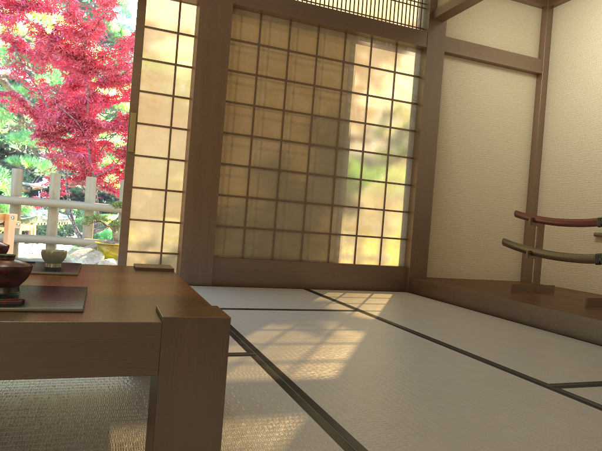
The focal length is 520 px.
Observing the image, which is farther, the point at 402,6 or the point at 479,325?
the point at 402,6

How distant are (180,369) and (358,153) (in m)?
3.81

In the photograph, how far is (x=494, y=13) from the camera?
16.6ft

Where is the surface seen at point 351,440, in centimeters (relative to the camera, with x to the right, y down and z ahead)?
(13, 55, 133)

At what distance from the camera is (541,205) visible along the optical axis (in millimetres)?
5182

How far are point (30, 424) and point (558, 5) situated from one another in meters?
5.70

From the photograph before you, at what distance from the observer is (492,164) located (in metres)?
5.11

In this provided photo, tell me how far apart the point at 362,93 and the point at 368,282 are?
167cm

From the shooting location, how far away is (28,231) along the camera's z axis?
9.24 m

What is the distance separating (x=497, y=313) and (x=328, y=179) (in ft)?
5.74

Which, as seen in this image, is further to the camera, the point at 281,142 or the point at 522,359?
the point at 281,142

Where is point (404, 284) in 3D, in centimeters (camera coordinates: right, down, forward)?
(94, 54, 476)

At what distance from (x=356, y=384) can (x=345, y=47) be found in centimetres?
343

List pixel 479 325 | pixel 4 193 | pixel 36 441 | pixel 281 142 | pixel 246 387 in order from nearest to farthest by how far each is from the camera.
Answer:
1. pixel 36 441
2. pixel 246 387
3. pixel 479 325
4. pixel 281 142
5. pixel 4 193

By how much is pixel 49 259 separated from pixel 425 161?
3735 millimetres

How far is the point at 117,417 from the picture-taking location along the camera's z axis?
4.46 feet

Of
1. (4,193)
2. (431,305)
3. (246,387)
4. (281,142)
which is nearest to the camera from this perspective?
(246,387)

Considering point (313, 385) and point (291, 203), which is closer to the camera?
point (313, 385)

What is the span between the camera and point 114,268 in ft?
5.88

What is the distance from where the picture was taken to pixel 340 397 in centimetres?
166

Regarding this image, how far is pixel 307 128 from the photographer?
14.5 feet

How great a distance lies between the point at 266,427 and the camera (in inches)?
54.1

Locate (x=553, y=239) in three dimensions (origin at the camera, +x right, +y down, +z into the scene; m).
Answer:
(2.43, 0.14, 5.02)
